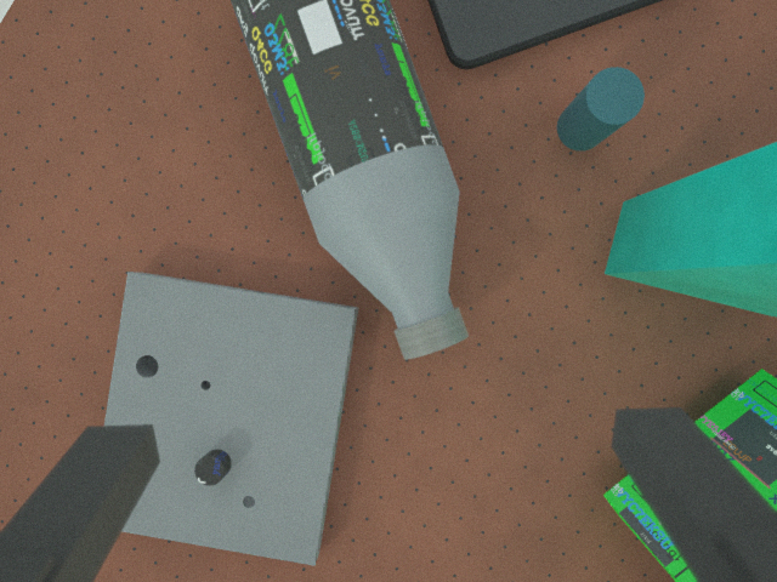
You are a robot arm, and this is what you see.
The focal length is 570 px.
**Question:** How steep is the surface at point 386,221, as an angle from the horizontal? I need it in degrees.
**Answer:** 27 degrees

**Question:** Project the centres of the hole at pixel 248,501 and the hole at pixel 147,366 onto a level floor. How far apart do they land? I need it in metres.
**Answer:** 0.081 meters

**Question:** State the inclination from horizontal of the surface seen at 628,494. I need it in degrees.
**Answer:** 50 degrees

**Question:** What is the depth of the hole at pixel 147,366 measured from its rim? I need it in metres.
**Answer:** 0.013 meters

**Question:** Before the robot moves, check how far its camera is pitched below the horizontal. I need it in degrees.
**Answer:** 88 degrees

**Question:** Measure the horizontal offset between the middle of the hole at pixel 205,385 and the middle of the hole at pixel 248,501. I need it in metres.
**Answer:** 0.059 meters

